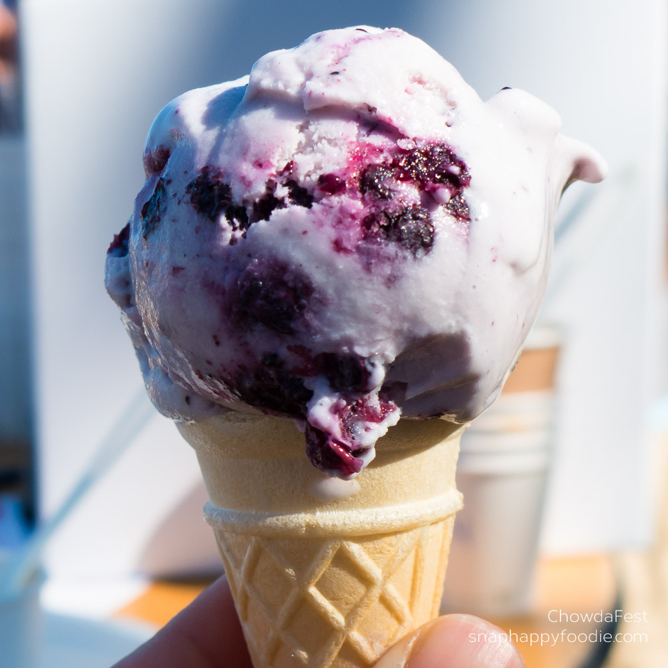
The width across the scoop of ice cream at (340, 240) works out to 0.078m.
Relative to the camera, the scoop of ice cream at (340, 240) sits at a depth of 0.167m.
